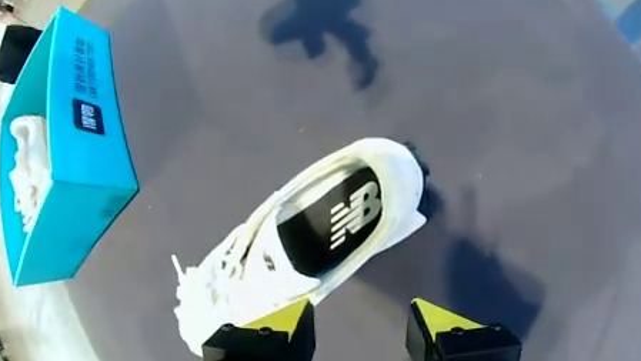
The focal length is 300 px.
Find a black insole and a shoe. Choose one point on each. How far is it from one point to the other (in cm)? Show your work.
Black insole: pixel (331, 229), depth ≈ 24.5 cm
Shoe: pixel (351, 204), depth ≈ 24.5 cm
Difference across the image ≈ 2.6 cm
Depth difference = 24.5 - 24.5 = 0.0 cm
Straight-line distance = √(difference across the image² + depth difference²) = √(2.6² + 0.0²) = 2.6 cm
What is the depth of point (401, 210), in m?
0.185
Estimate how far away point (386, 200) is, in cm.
17.4
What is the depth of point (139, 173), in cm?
32.2
